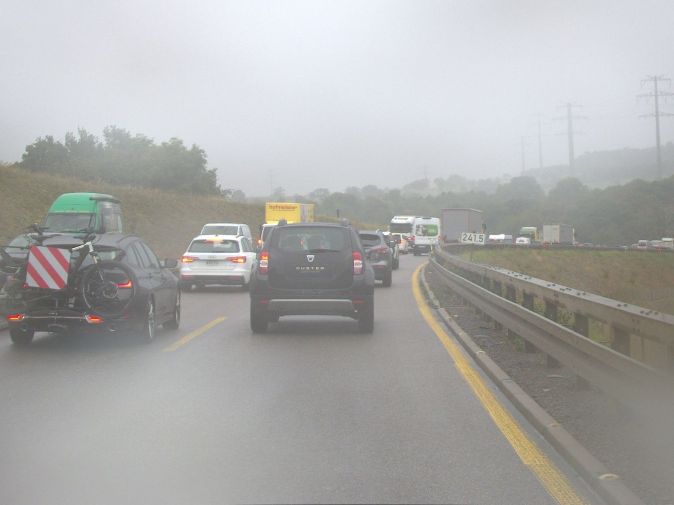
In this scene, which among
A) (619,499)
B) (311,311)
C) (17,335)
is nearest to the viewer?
(619,499)

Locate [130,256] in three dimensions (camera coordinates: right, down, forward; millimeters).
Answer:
(-2446, 43, 17150)

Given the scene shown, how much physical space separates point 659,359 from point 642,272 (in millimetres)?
421

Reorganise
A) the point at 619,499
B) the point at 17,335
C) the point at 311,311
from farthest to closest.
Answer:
1. the point at 311,311
2. the point at 17,335
3. the point at 619,499

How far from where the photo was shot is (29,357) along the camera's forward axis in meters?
16.9

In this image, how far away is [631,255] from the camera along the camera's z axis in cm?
673

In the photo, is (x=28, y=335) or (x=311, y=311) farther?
(x=311, y=311)

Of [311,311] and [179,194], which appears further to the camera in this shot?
[311,311]

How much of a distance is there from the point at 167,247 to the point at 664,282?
11.2 meters

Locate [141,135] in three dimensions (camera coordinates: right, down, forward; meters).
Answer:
(-2.32, -1.38, 17.12)

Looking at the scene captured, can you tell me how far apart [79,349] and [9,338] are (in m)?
0.82

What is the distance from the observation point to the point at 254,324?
789 inches

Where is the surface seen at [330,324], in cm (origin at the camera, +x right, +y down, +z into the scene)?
(-9, 99, 2010)

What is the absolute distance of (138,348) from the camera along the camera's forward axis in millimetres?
17275

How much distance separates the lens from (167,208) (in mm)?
17266

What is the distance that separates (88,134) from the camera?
17065 millimetres

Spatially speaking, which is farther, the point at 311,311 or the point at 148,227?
the point at 311,311

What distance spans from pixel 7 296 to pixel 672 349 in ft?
37.8

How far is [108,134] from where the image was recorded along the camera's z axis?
56.0 feet

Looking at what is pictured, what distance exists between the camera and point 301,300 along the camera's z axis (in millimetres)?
20085

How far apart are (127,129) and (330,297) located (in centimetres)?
425

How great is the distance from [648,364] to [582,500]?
165 centimetres

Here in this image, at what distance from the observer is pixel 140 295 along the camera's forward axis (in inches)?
676
